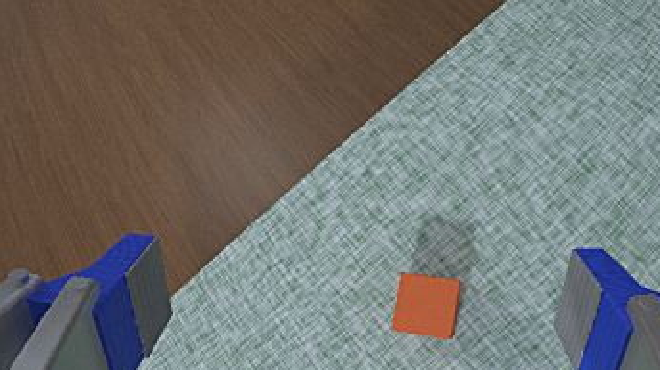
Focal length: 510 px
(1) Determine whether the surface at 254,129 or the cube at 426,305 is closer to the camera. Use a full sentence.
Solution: Comparing how far the surface at 254,129 and the cube at 426,305 are from the camera, the nearer is the cube at 426,305.
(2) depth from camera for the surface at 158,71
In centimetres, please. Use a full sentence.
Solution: Seen from the camera, the surface at 158,71 lies at a depth of 176.1 centimetres.
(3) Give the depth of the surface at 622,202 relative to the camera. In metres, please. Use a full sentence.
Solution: Measured from the camera, the surface at 622,202 is 0.405 metres away.
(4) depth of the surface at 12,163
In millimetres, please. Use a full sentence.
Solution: The surface at 12,163 appears at a camera distance of 1914 millimetres.
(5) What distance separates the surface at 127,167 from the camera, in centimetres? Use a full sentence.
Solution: In camera coordinates, the surface at 127,167 has a depth of 170.0 centimetres.
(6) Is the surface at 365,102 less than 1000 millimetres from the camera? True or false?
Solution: false
